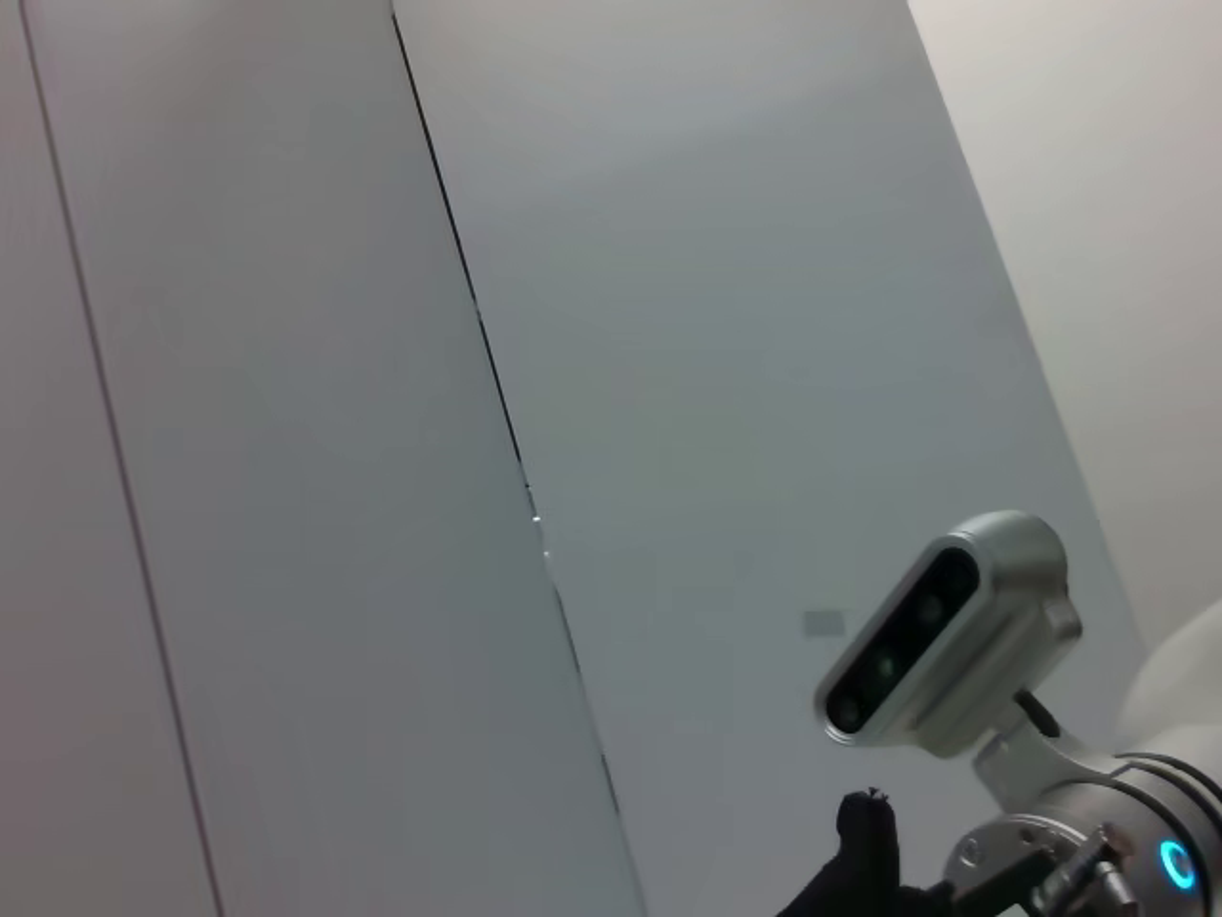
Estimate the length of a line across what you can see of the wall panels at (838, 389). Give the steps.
Real size ~ 40.6 cm
Edges: (531, 478), (1027, 336)
Apparent size = sqrt((1027 - 531)**2 + (478 - 336)**2) = 516 px
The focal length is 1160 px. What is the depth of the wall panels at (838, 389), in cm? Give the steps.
Depth = focal length * real size / apparent size = 1160 * 40.6 / 516 = 91.3 cm
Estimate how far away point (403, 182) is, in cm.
97.8
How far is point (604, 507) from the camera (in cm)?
96.0
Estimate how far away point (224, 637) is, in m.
0.607
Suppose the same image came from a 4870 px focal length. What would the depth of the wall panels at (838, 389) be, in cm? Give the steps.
Depth = focal length * real size / apparent size = 4870 * 40.6 / 516 = 383.2 cm
